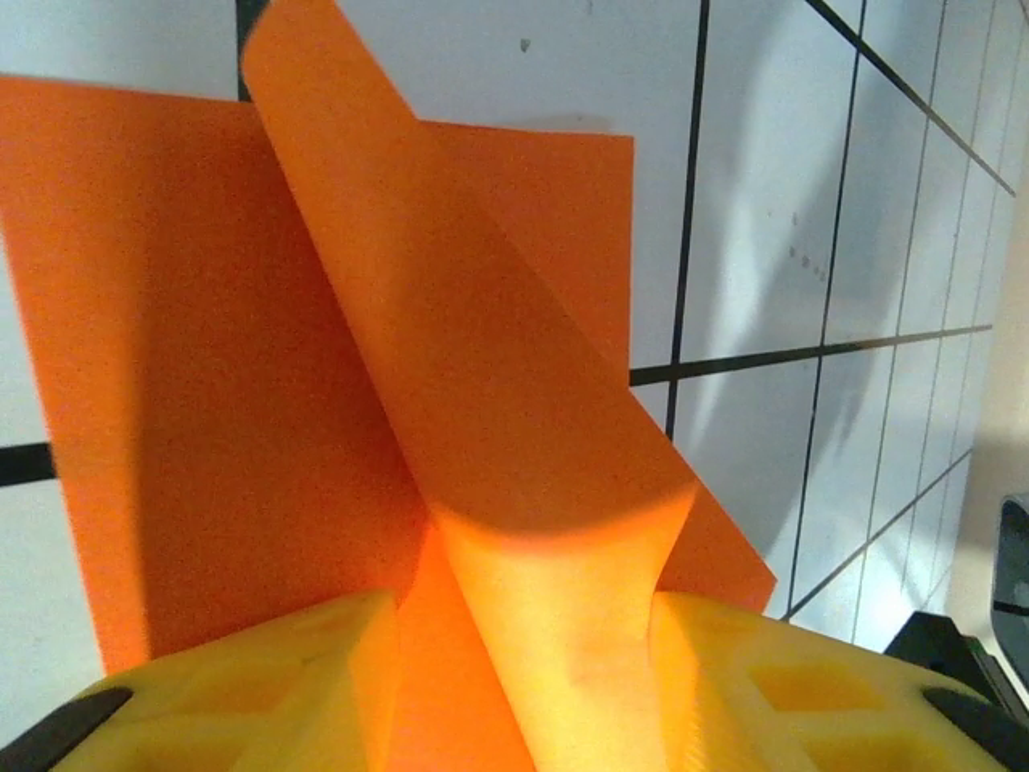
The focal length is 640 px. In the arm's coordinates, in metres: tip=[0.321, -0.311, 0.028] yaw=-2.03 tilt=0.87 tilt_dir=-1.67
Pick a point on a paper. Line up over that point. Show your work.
Paper: pixel (484, 370)
Going straight down, the gripper lands at: (521, 621)
Error right in the image ≈ -0.011 m
Error up in the image ≈ 0.039 m
Image right, in the arm's axes = (cos(yaw), sin(yaw)) = (cos(-2.03), sin(-2.03)) = (-0.443, -0.896)
Image up, in the arm's axes = (-sin(yaw), cos(yaw)) = (0.896, -0.443)
Move = error right × image right + error up × image up = -0.011 × (-0.443, -0.896) + 0.039 × (0.896, -0.443) = (0.040, -0.007) m
New position = tip + move = (0.321, -0.311) + (0.040, -0.007) = (0.361, -0.318) m
Length of the move = √(0.040² + (-0.007)²) = 0.041 m
Lined up already (within 0.02 m)? 0.041 ≥ 0.02, so no
